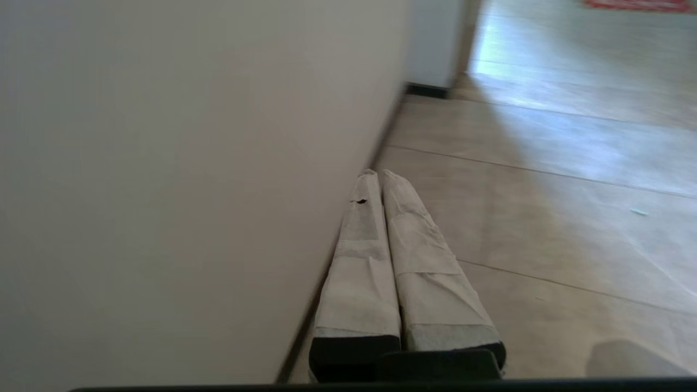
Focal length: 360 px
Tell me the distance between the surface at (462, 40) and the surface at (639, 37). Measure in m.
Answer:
About 1.15 m apart.
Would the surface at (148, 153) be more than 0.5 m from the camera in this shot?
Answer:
no
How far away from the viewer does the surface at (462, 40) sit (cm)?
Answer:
Looks like 136 cm.
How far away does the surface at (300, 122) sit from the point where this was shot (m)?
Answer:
Its depth is about 0.58 m.
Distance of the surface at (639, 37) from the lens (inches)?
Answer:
The surface at (639, 37) sits about 71 in away.
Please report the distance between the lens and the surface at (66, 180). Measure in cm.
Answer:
Roughly 24 cm.
